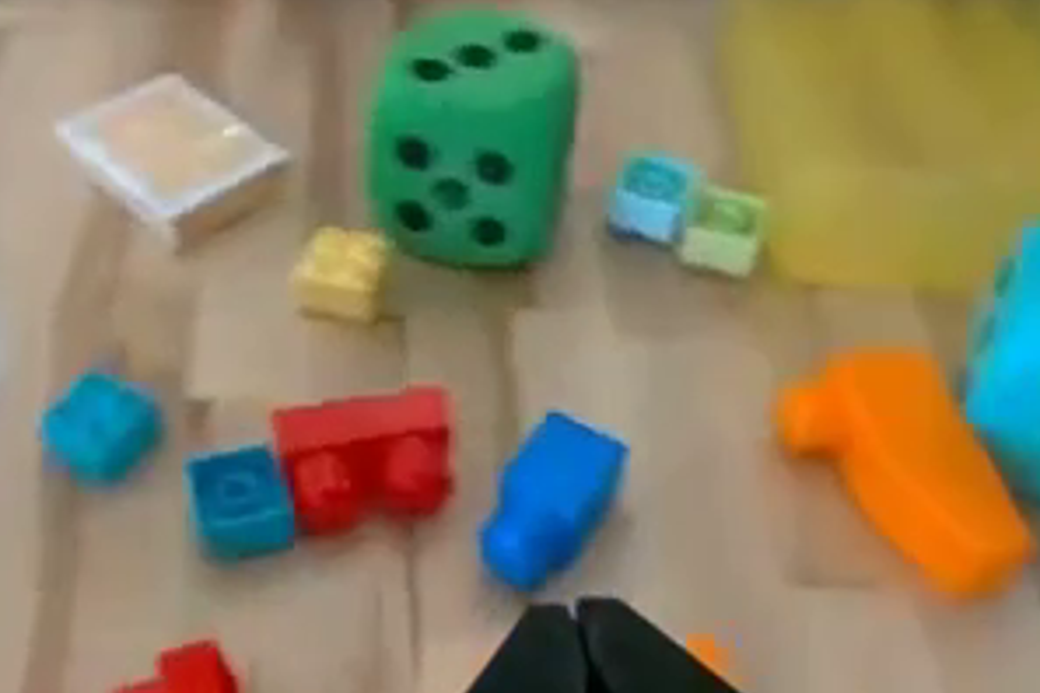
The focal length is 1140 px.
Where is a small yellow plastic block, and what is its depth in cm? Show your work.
Location: (341, 264)
Edge pixels: (331, 317), (346, 227)
Size in the image = √((346 − 331)² + (317 − 227)²) = 91 px
Actual size ≈ 3.9 cm
Distance = focal length × actual size / size in the image = 1140 × 3.9 / 91 = 48.9 cm
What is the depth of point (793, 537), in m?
0.416
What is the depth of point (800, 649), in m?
0.387
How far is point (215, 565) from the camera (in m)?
0.402
